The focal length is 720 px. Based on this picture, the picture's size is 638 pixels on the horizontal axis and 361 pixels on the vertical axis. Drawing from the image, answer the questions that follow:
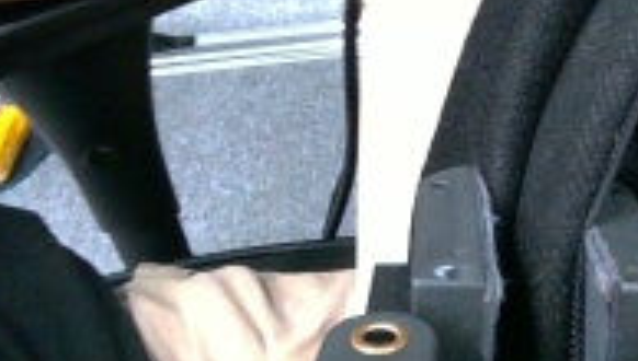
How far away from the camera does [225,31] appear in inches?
52.32

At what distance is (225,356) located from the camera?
40.4 cm

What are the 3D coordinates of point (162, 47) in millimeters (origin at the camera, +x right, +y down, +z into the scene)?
(-271, -240, 1345)

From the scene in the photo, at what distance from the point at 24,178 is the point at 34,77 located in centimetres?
95.0

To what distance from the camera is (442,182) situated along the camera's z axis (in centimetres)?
9.6

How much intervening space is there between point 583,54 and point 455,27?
30.7 centimetres

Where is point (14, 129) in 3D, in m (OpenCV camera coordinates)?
(-0.513, -0.089, 1.336)

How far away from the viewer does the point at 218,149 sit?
118.7 centimetres

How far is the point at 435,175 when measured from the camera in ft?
0.320

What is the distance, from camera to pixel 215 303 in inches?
16.67

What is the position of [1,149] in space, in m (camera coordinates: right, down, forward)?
(-0.525, -0.054, 1.314)

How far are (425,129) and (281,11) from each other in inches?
40.18

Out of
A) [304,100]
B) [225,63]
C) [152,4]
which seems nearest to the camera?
[152,4]

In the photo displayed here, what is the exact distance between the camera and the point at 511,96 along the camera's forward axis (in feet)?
0.301

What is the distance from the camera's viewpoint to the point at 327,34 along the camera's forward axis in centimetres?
126.6

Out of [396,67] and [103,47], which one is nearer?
[396,67]

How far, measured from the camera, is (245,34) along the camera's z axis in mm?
1314

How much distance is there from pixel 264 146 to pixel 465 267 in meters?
1.095

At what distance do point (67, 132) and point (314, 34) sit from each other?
83.0cm

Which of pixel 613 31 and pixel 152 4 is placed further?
pixel 152 4

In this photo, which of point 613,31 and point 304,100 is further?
point 304,100

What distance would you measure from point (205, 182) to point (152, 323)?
742 mm

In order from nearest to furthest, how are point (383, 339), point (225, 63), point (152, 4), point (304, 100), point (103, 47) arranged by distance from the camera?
1. point (383, 339)
2. point (152, 4)
3. point (103, 47)
4. point (304, 100)
5. point (225, 63)
